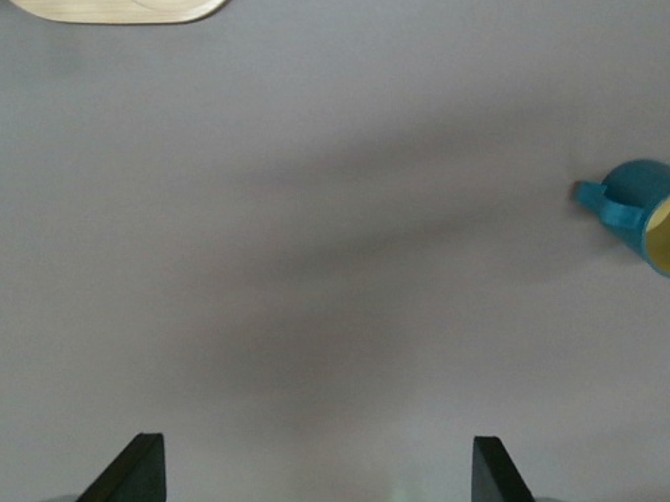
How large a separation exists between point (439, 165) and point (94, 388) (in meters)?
0.441

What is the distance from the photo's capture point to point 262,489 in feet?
2.060

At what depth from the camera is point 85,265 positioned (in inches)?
20.59

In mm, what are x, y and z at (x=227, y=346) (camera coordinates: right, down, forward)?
(-113, 101, 553)

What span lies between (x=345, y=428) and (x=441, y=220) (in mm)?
265

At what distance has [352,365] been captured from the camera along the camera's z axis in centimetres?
55.6

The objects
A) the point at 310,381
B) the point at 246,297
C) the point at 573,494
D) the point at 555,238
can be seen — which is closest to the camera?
the point at 555,238

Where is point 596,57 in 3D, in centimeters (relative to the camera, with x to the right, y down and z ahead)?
(22.1, -16.4, 42.9)

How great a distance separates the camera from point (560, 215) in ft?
1.584

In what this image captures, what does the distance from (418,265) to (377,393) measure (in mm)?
159

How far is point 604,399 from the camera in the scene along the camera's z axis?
0.560 metres

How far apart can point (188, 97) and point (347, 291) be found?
0.767 feet

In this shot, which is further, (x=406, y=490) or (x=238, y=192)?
(x=406, y=490)

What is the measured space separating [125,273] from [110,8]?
0.794ft

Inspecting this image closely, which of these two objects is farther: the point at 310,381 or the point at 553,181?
the point at 310,381

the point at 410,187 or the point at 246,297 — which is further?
the point at 246,297

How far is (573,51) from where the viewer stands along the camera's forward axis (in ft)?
1.403

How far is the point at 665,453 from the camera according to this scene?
586 millimetres

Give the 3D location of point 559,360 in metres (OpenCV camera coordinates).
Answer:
(0.238, 0.116, 0.543)

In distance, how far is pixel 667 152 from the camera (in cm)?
45.6

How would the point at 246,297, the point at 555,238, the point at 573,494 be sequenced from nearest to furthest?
the point at 555,238, the point at 246,297, the point at 573,494

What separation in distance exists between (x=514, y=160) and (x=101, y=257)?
40.6 centimetres

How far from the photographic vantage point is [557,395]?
561 millimetres
